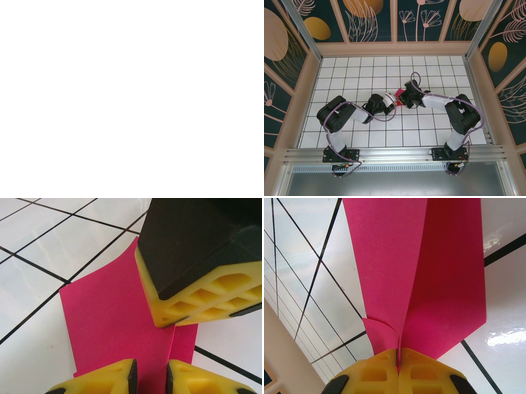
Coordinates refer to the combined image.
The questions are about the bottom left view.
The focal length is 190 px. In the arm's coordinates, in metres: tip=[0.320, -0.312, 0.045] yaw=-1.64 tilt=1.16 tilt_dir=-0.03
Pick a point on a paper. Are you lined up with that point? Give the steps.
Paper: at (110, 317)
Where the gripper would land if it went straight down: (153, 375)
Gap right in the image ~ -0.035 m
Gap up in the image ~ 0.051 m
Image right, in the arm's axes = (cos(yaw), sin(yaw)) = (cos(-1.64), sin(-1.64)) = (-0.069, -0.998)
Image up, in the arm's axes = (-sin(yaw), cos(yaw)) = (0.998, -0.069)
Move = gap right * image right + gap up * image up = -0.035 * (-0.069, -0.998) + 0.051 * (0.998, -0.069) = (0.053, 0.031) m
New position = tip + move = (0.320, -0.312) + (0.053, 0.031) = (0.373, -0.281) m
Distance to move = sqrt(0.053**2 + 0.031**2) = 0.061 m
Lined up (within 0.02 m)? 0.061 >= 0.02, so no
